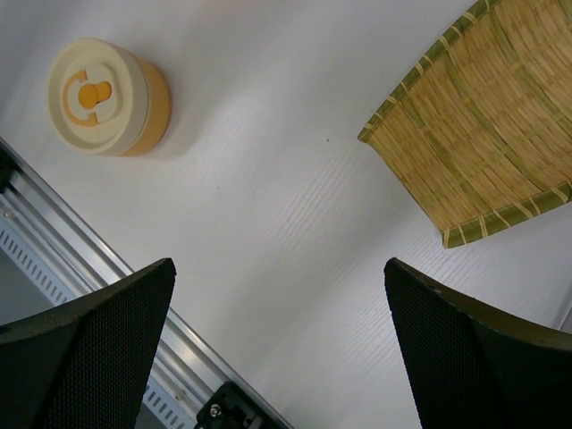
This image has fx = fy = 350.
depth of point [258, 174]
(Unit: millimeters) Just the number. 373
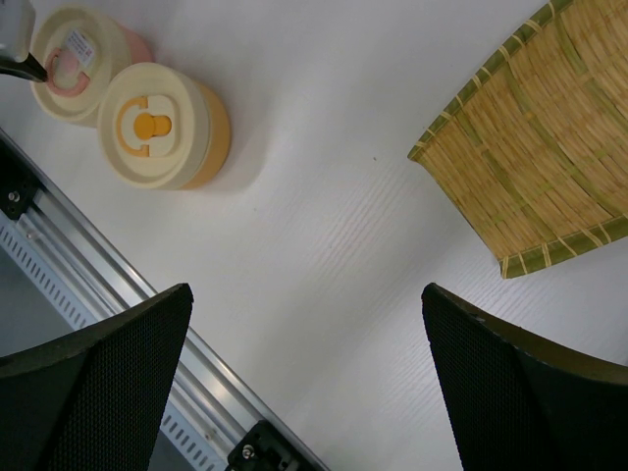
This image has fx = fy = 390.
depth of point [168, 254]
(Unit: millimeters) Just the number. 438
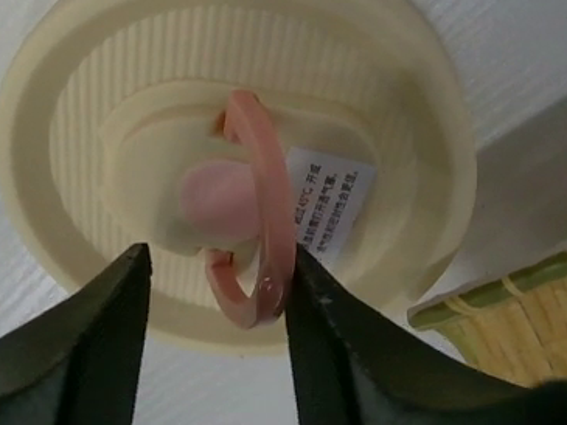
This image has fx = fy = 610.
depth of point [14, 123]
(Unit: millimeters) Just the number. 136
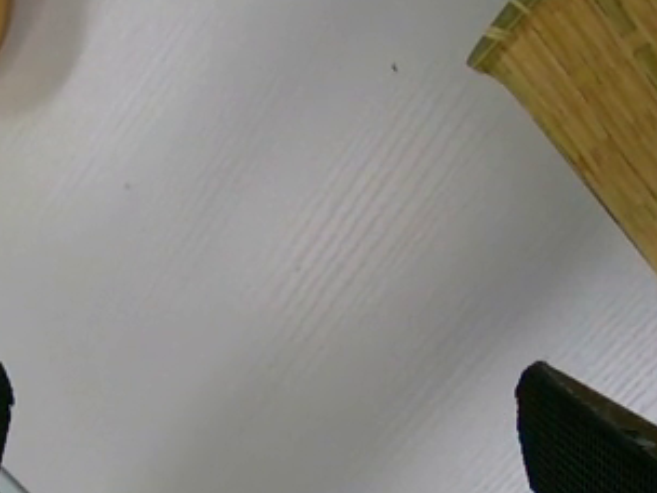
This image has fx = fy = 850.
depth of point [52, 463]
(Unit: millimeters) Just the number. 406
